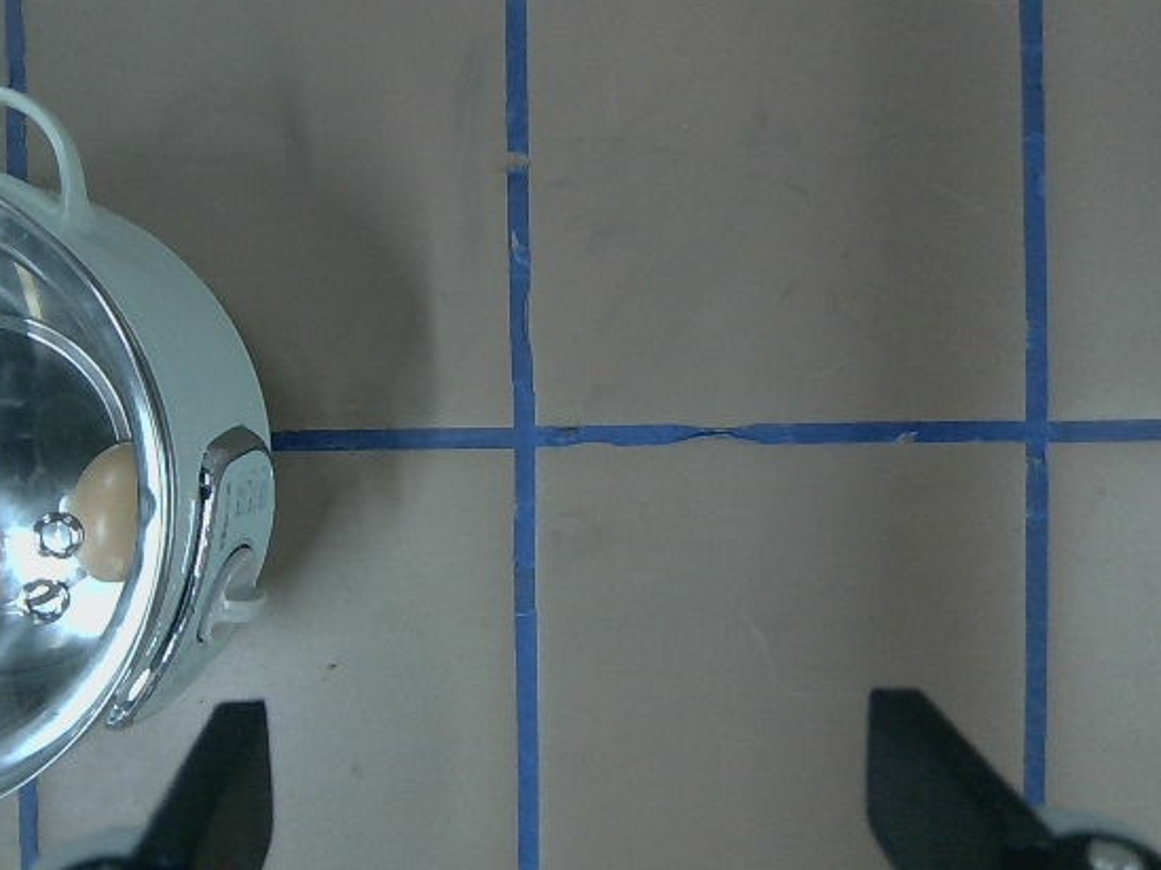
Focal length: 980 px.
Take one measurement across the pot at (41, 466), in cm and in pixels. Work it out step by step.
Physical span: about 23.4 cm
Edges: (40, 106), (40, 771)
Apparent span = 771 - 106 = 665 px
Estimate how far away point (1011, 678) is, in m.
0.450
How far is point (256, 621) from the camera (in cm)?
47.0
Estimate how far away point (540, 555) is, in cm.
46.2
